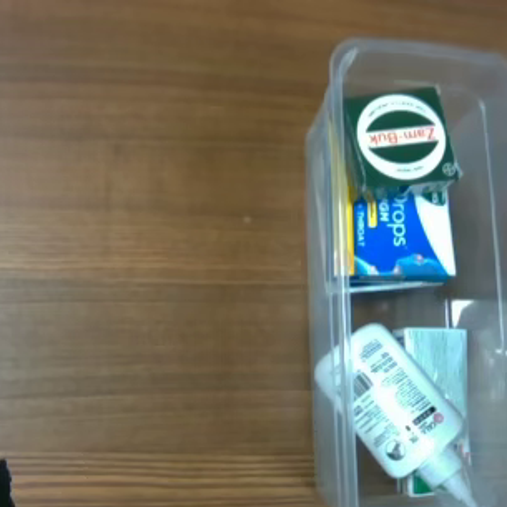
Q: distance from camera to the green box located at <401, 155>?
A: Approximately 32.6 cm.
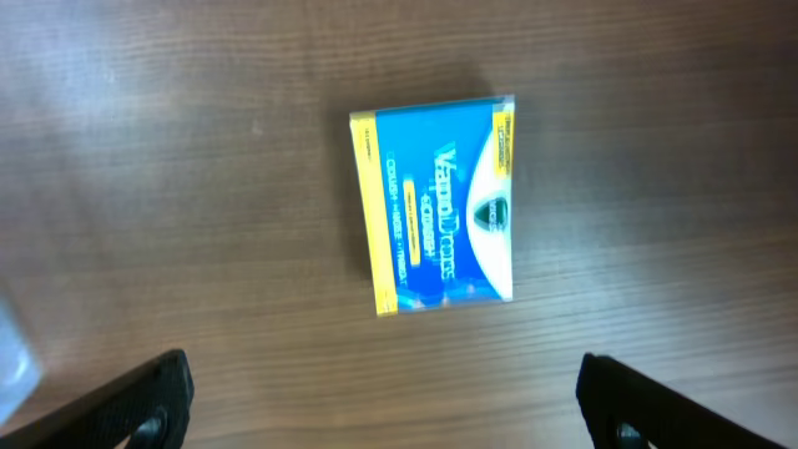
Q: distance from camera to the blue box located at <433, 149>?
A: Approximately 19.6 cm.
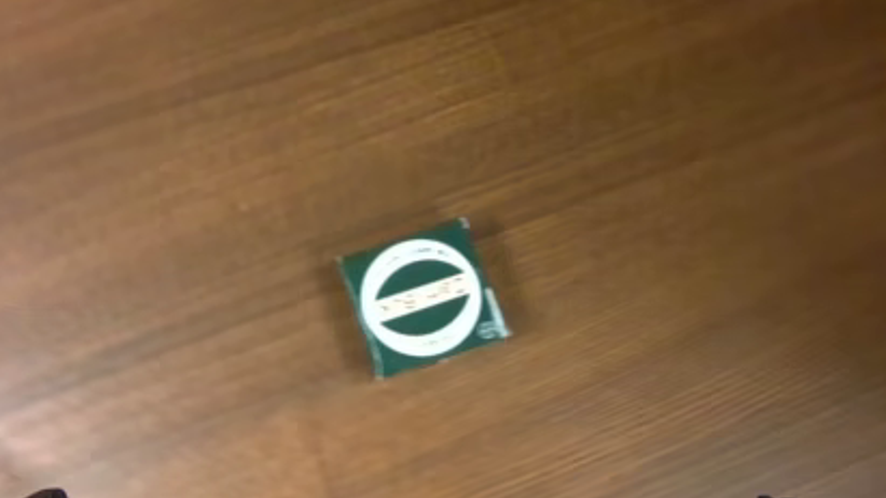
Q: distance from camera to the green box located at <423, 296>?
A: Approximately 33.3 cm.
